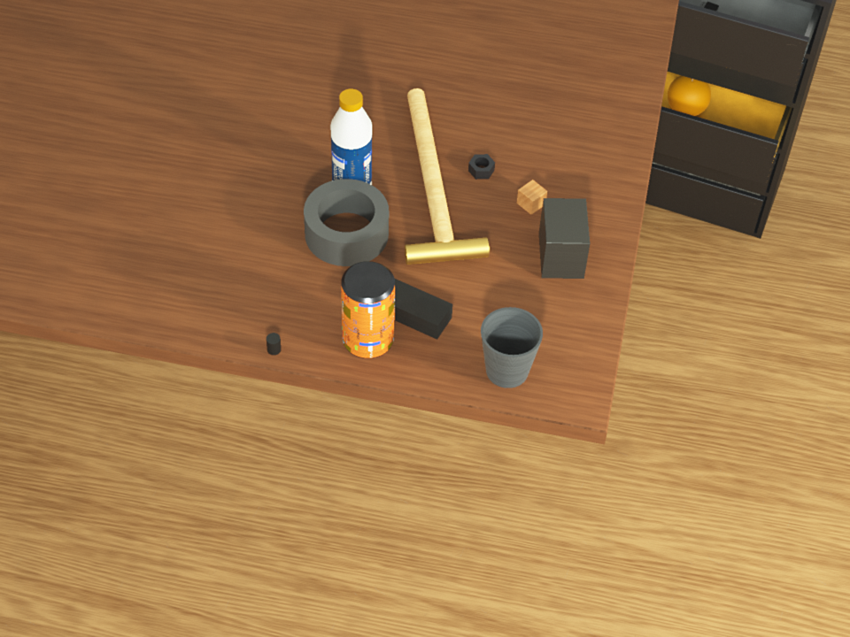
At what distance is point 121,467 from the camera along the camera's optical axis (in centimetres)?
293.3

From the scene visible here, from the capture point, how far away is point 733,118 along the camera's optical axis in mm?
3151

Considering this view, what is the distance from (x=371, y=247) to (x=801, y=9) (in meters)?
1.24

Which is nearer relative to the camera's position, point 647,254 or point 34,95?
point 34,95

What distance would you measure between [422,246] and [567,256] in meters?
0.19

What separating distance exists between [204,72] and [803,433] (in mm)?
1359

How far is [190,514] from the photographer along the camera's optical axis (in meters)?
2.88

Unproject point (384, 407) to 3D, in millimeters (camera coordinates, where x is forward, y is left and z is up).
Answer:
(3030, 76, -168)

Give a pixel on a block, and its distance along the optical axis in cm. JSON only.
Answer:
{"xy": [531, 196], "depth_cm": 218.8}

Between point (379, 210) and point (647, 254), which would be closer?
point (379, 210)

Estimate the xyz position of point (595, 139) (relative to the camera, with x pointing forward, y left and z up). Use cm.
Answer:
(229.6, -24.3, 25.6)

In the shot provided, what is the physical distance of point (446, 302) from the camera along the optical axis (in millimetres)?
2072

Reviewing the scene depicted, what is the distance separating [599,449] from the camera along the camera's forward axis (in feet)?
9.80

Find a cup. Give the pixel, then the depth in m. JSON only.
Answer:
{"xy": [510, 340], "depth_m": 2.039}

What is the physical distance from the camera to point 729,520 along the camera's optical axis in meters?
2.90

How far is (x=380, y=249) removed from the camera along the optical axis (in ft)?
7.05

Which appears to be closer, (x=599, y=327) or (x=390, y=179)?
(x=599, y=327)

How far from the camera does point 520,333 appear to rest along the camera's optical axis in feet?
6.64

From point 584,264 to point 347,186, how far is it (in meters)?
0.34
